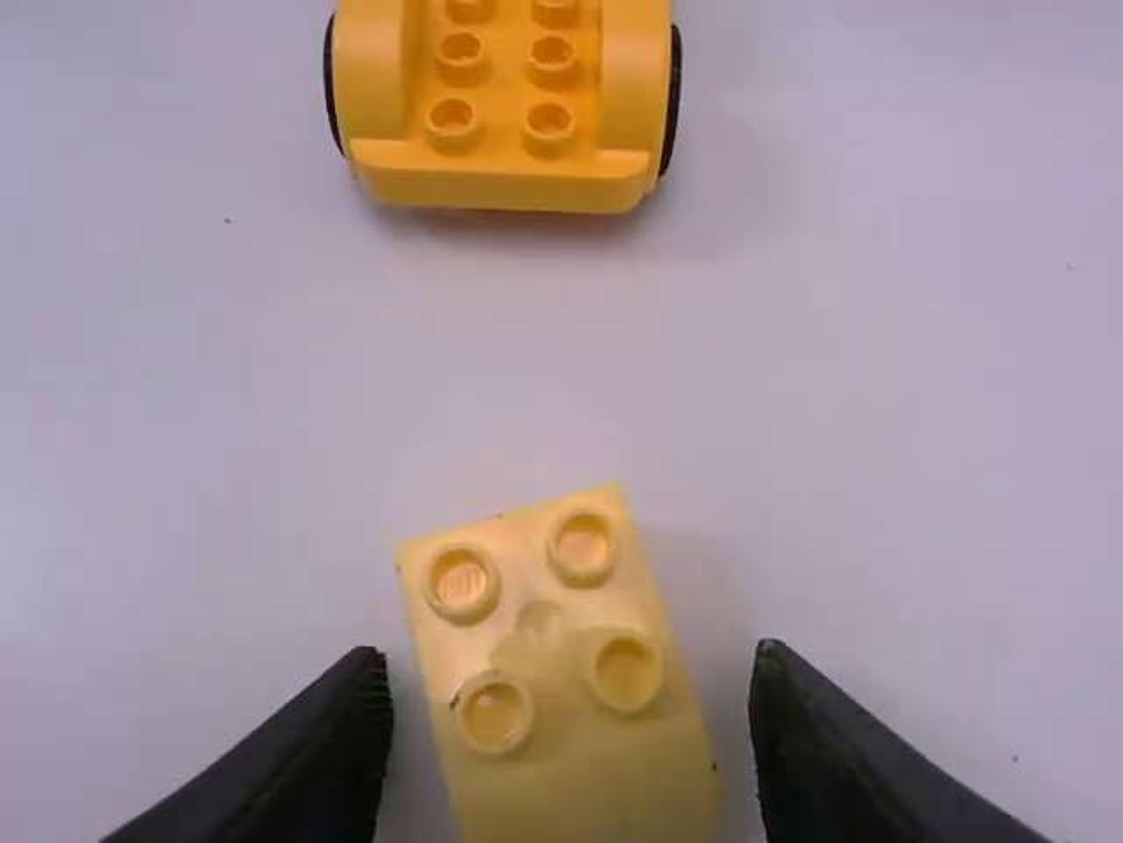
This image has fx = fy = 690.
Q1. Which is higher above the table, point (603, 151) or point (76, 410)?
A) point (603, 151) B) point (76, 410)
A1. A

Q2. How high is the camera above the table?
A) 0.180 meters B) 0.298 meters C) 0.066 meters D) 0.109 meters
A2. D

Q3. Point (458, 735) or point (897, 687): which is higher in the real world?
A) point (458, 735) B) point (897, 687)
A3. A

